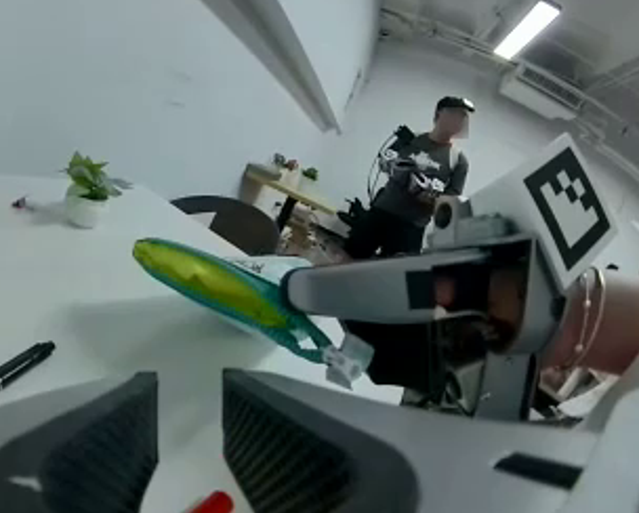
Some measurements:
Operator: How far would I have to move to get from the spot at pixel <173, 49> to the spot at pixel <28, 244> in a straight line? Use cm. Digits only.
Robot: 86
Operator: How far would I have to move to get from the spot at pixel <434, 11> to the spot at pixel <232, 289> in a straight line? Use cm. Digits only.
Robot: 433
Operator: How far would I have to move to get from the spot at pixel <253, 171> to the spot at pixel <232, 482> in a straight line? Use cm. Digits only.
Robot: 192
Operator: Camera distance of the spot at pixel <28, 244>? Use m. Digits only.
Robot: 0.23
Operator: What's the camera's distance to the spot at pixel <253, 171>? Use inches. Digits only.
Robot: 76
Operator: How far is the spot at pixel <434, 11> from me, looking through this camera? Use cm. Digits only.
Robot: 322
